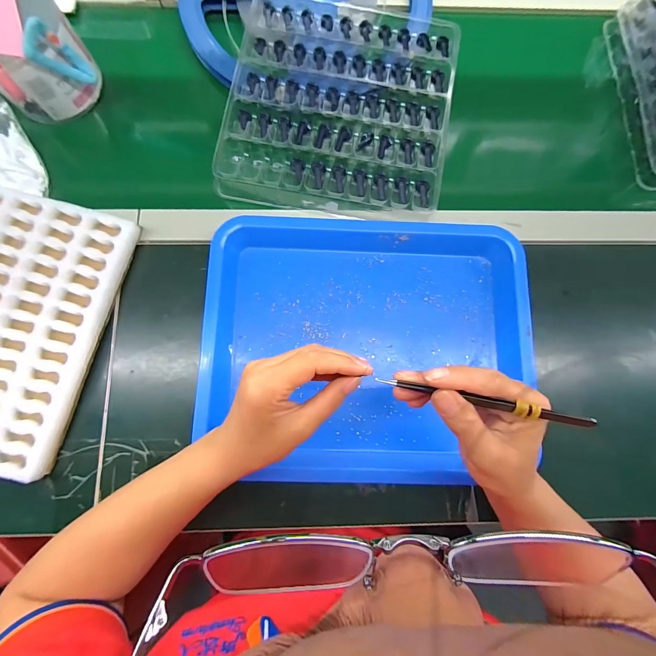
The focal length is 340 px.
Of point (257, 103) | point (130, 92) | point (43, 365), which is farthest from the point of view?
point (130, 92)

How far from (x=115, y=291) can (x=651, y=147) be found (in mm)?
644

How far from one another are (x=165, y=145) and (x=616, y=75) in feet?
2.631

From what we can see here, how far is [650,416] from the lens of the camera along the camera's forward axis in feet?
1.229

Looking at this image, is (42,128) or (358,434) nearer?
(358,434)

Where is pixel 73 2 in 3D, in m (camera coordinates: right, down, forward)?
(-0.340, -0.435, 0.451)

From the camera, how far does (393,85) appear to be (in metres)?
0.401

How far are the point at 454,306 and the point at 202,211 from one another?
12.91 inches

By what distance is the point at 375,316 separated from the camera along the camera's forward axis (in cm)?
36.8

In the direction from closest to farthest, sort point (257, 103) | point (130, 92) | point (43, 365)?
point (43, 365)
point (257, 103)
point (130, 92)

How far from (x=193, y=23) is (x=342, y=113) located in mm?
229

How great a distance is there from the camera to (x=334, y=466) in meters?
0.345

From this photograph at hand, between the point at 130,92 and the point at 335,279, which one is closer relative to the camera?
the point at 335,279

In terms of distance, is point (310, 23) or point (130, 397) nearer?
point (130, 397)

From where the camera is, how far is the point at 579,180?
74.5 centimetres

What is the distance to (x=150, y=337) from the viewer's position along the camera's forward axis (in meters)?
0.362

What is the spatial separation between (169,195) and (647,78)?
86.0 cm

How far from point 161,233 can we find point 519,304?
406 millimetres

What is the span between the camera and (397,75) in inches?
15.83

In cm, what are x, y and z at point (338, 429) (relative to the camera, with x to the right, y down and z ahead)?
(1.1, 10.5, 34.7)

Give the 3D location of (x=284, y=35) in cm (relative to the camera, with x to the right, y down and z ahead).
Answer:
(-5.2, -35.1, 40.5)

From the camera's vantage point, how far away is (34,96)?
37.5 centimetres

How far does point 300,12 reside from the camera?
40.8 cm
